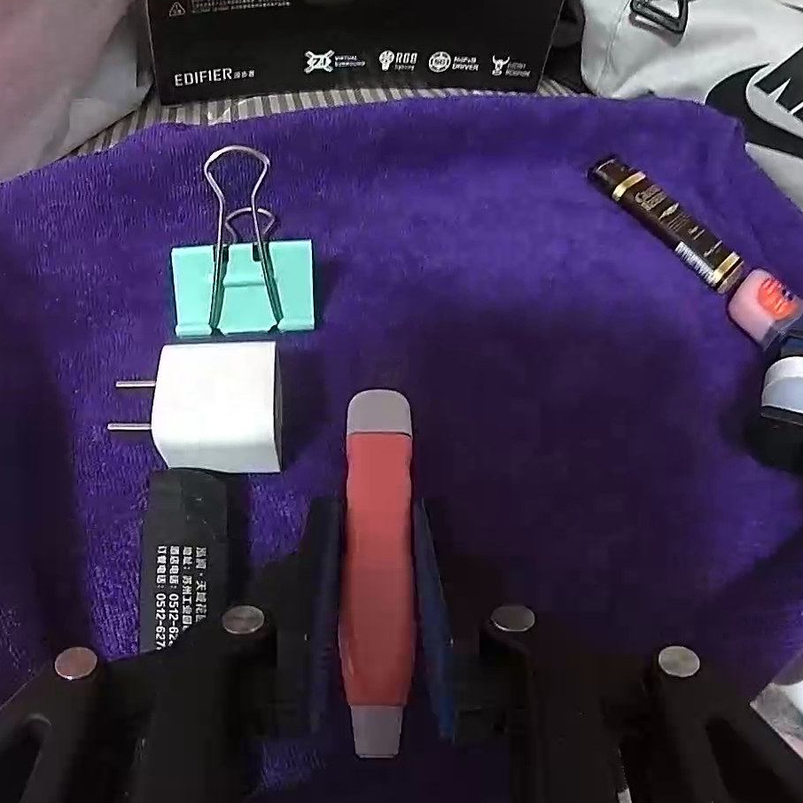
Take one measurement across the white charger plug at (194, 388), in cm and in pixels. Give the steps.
Real size ~ 3.0 cm
Edge pixels: (194, 343), (194, 468)
Size in the image = 468 - 343 = 125 px
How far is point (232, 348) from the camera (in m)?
0.127
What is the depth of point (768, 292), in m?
0.170
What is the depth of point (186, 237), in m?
0.173
